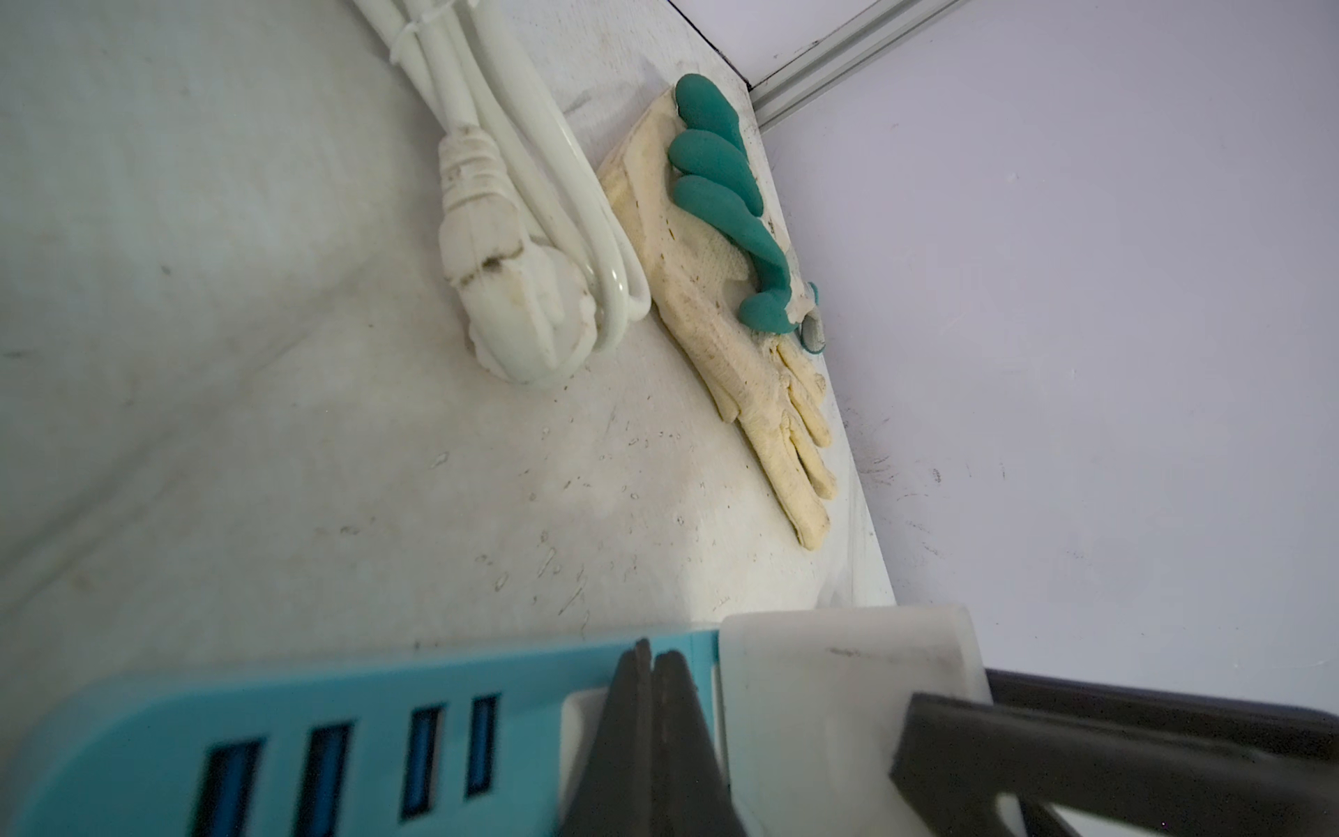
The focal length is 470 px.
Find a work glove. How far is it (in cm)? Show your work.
Pixel: (764, 385)
Endpoints: (629, 134), (823, 499)
Size in the image = sqrt((823 - 629)^2 + (499 - 134)^2) = 413 px
True size: about 23.8 cm
Depth = focal length * true size / size in the image = 470 * 23.8 / 413 = 27.1 cm
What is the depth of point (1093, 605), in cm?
43.5
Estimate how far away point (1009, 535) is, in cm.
45.7
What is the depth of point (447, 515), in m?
0.111
